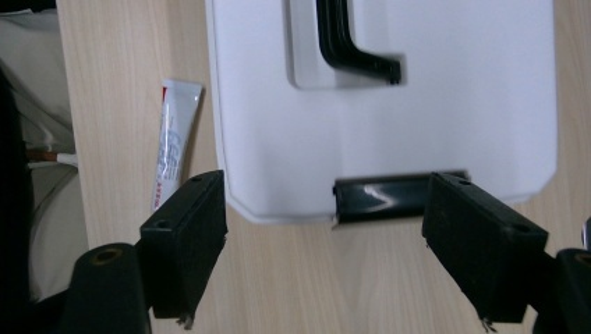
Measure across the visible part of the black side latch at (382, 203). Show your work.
Physical size ≈ 2.2 cm
Opposite edges: (381, 176), (384, 219)
Size in the image = √((384 - 381)² + (219 - 176)²) = 43 px
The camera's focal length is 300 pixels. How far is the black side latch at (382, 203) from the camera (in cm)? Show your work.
Distance from the camera = focal length · physical size / size in the image = 300 · 2.2 / 43 = 15.3 cm
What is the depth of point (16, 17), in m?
0.337
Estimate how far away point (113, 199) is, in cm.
27.2
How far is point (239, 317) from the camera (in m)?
0.287
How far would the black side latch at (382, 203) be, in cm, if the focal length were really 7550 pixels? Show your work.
Distance from the camera = focal length · physical size / size in the image = 7550 · 2.2 / 43 = 386.3 cm
